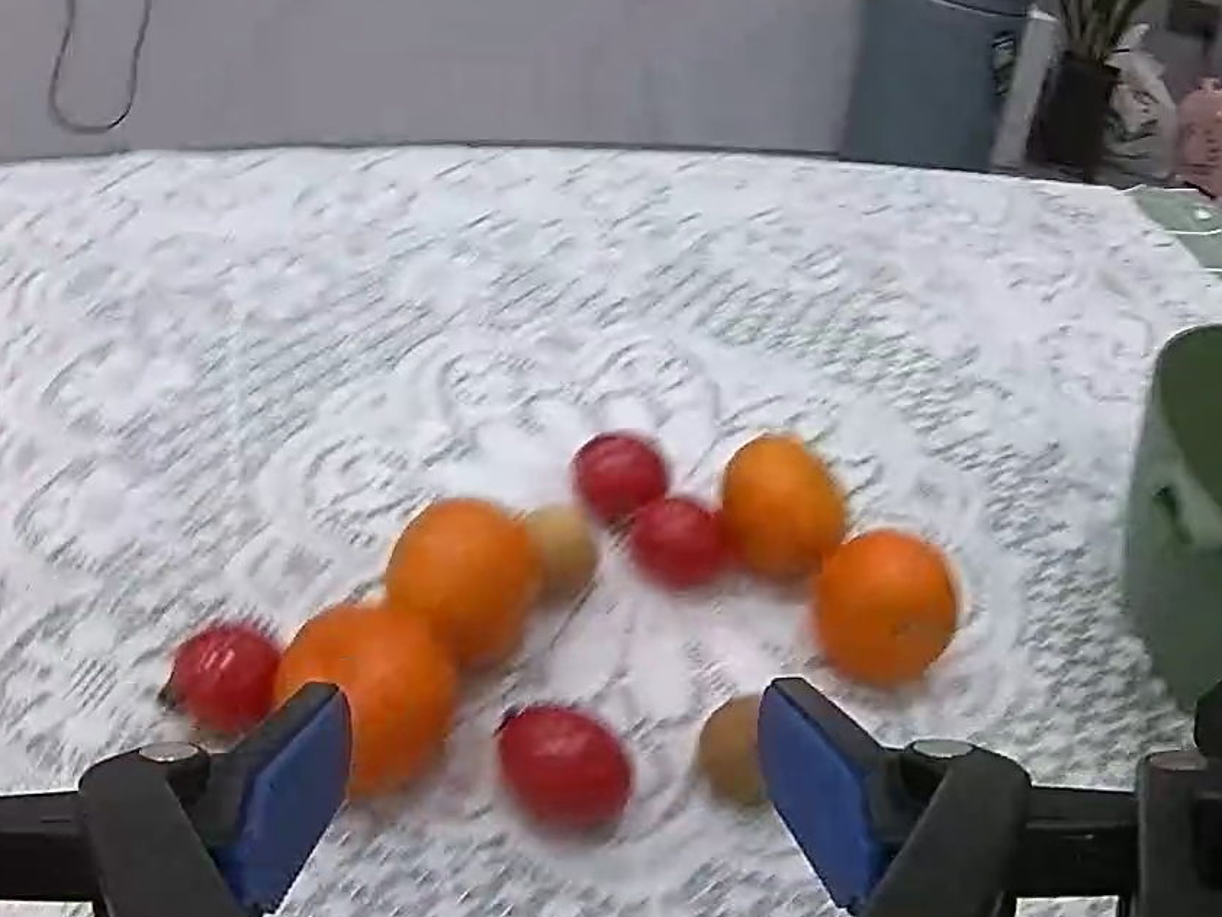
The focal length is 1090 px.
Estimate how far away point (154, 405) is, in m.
0.383
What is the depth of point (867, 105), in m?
1.584
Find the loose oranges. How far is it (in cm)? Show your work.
Pixel: (465, 578)
Endpoints: (411, 522), (522, 620)
Span in the image = √((522 - 411)² + (620 - 522)²) = 148 px
Actual span ≈ 3.9 cm
Depth = focal length × actual span / span in the image = 1090 × 3.9 / 148 = 28.7 cm
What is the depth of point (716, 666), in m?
0.309
